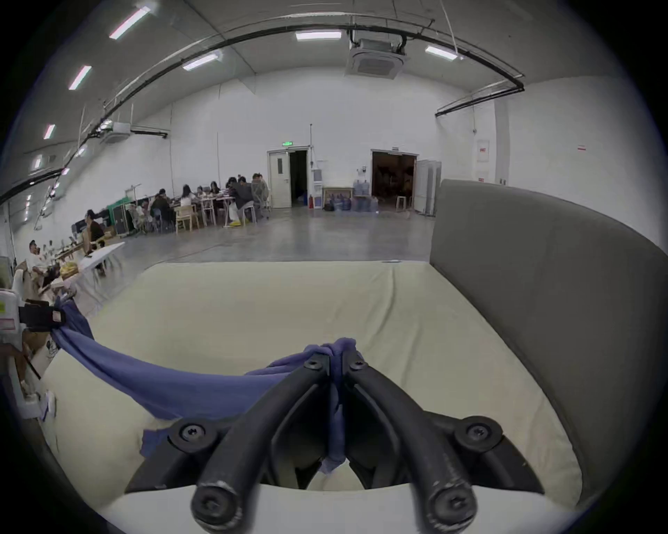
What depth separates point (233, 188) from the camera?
3.935 m

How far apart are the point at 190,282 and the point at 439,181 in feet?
21.387

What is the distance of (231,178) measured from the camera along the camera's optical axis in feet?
13.313

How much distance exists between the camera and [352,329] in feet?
2.042

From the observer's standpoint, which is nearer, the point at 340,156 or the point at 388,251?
the point at 388,251

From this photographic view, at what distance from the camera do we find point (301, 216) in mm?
5266

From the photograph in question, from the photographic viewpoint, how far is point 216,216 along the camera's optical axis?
16.566 feet

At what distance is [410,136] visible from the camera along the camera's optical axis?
5526 mm

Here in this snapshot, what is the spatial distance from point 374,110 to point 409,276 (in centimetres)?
686.5

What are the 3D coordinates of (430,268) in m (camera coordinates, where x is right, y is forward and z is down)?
(0.547, 1.037, 0.010)

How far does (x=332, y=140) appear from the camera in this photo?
18.623ft

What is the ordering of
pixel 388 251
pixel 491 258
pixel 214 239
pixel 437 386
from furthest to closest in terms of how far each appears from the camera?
pixel 214 239
pixel 388 251
pixel 491 258
pixel 437 386

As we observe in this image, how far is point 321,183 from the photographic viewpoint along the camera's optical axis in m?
6.125

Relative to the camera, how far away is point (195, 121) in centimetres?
489.7

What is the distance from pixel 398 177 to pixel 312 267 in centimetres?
683.6

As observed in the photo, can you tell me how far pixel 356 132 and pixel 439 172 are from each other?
2993 millimetres

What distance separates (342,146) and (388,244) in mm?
4439

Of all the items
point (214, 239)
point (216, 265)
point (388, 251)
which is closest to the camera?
point (216, 265)

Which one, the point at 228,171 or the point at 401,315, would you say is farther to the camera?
the point at 228,171

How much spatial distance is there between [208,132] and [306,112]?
3.717m

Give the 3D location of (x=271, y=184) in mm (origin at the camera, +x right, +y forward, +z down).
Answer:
(-2158, 6298, -2898)

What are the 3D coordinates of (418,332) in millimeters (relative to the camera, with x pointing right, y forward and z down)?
(281, 595, 217)

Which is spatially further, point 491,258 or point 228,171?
point 228,171
